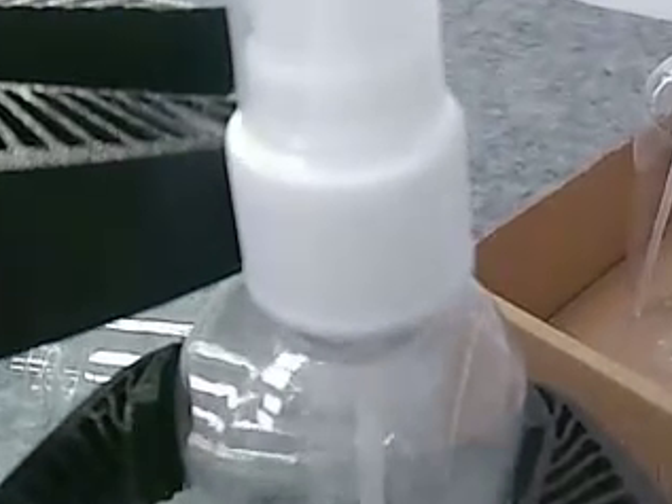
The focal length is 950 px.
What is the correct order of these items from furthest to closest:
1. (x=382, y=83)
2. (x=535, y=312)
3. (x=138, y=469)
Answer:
(x=535, y=312) > (x=138, y=469) > (x=382, y=83)

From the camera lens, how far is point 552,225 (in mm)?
300

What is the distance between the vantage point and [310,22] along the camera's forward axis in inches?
3.31

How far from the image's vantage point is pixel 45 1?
13.8 cm

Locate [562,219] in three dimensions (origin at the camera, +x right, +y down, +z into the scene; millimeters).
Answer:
(72, -10, 302)

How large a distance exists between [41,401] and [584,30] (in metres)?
0.342

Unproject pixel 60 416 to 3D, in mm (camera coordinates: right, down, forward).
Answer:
(-87, 52, 310)

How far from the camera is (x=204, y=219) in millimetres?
100

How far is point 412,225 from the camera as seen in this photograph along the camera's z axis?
0.312 feet

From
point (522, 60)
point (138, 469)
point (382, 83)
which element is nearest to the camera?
point (382, 83)

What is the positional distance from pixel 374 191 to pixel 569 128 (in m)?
0.354

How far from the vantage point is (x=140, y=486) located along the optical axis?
107 millimetres

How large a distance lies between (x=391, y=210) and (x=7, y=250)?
0.118 ft

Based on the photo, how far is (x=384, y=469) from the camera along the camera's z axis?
0.113 m

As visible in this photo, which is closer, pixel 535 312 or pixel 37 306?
pixel 37 306

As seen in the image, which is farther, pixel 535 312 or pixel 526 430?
pixel 535 312

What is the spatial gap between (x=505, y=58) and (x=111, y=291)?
0.421 m

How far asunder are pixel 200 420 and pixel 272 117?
45mm

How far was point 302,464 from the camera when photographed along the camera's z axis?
114 millimetres

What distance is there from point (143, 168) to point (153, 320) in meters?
0.253

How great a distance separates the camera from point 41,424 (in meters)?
0.309

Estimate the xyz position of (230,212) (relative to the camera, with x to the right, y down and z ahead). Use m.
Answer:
(-0.011, -0.004, 0.100)

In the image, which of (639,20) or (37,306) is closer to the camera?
(37,306)
